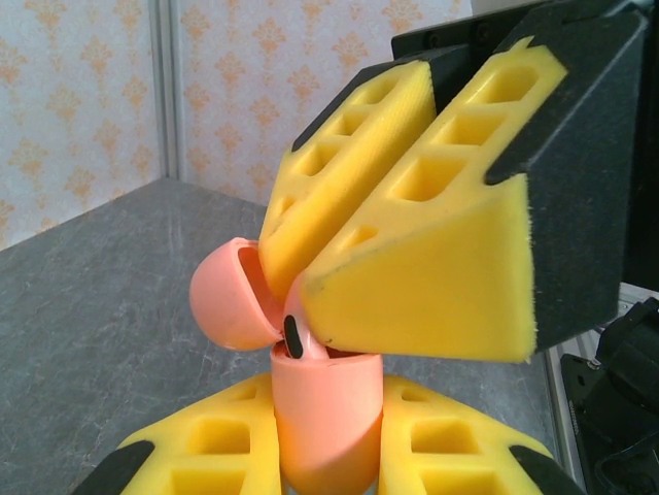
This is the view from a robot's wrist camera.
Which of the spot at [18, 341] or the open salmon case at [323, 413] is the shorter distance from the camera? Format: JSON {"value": "open salmon case at [323, 413]"}
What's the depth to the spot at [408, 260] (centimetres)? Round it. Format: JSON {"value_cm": 6}
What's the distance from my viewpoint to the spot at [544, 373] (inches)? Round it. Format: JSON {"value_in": 19}
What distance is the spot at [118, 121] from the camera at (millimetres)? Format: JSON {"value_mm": 698}
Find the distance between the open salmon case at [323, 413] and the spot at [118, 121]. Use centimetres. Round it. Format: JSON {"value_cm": 77}
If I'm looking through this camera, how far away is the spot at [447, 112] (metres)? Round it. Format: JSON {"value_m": 0.08}
